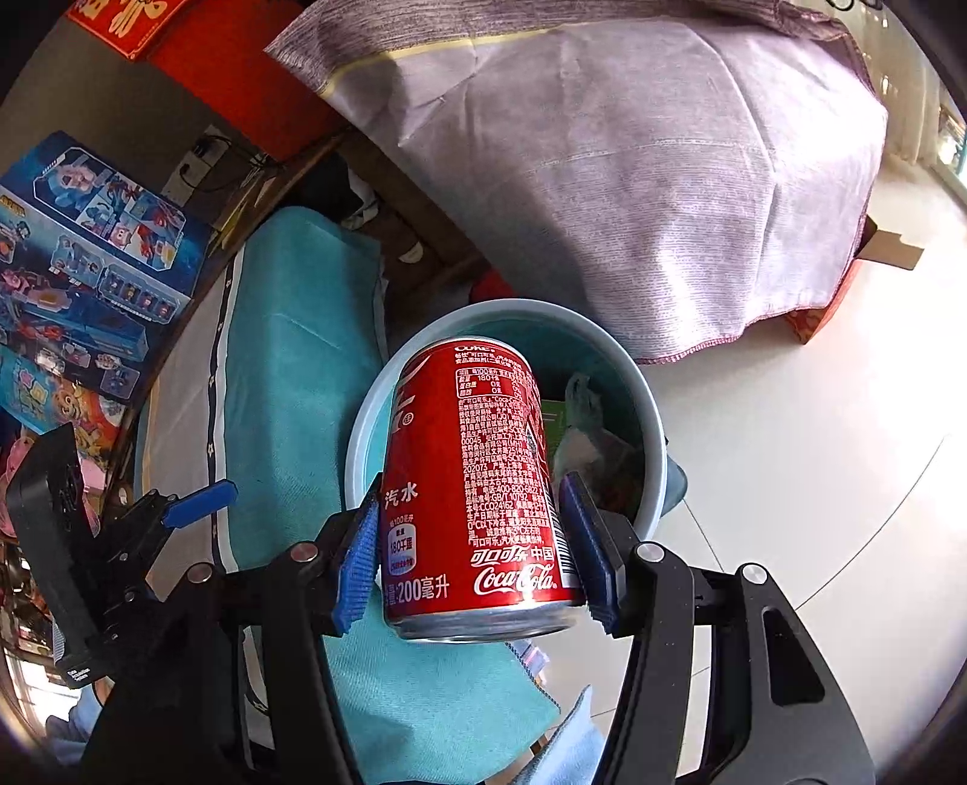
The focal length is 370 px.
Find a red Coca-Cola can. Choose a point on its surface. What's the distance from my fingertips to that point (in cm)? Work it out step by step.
Where the fingertips would meet: pixel (481, 491), depth ≈ 12.9 cm
Red Coca-Cola can: pixel (475, 557), depth ≈ 7.7 cm
Ahead = object depth − fingertip depth = 7.7 − 12.9 = -5.2 cm
Right of the fingertips ≈ -0.2 cm
Down from the fingertips ≈ 0.1 cm
Total distance = √(ahead² + right² + down²) = √((-5.2)² + (-0.2)² + 0.1²) = 5.2 cm
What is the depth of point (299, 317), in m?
0.354
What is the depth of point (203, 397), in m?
0.363
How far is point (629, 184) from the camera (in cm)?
20.3
